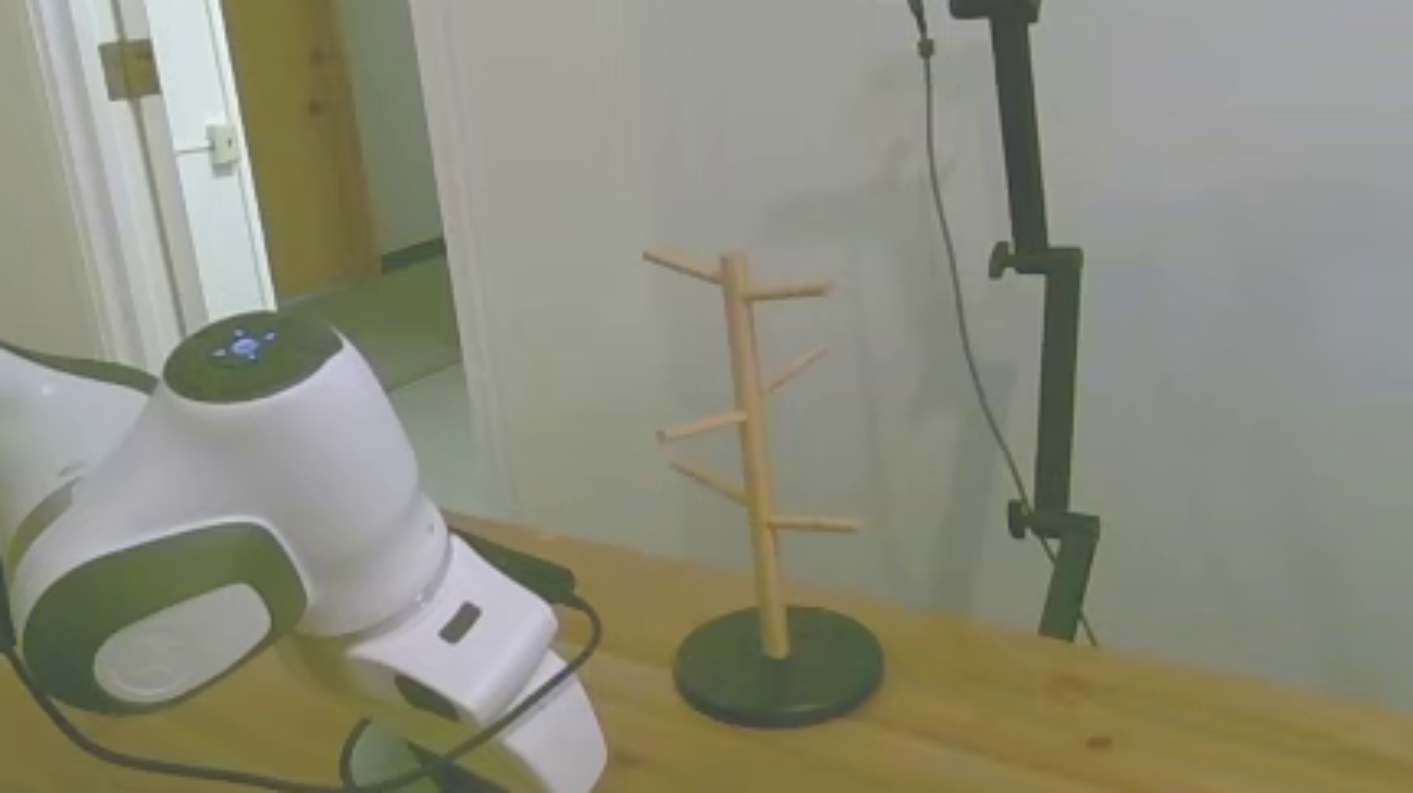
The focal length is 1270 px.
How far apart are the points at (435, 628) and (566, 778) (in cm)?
9.3
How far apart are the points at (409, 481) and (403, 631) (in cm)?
7.0
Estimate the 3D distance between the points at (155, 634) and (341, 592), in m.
0.083
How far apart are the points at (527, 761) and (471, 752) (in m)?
0.058
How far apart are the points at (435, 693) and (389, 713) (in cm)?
11.2
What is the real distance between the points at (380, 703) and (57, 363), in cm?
23.3
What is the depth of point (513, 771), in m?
0.595
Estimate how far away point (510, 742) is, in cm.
55.6
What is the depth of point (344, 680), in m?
0.581
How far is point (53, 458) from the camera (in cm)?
54.4
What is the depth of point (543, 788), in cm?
58.3
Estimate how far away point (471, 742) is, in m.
0.604
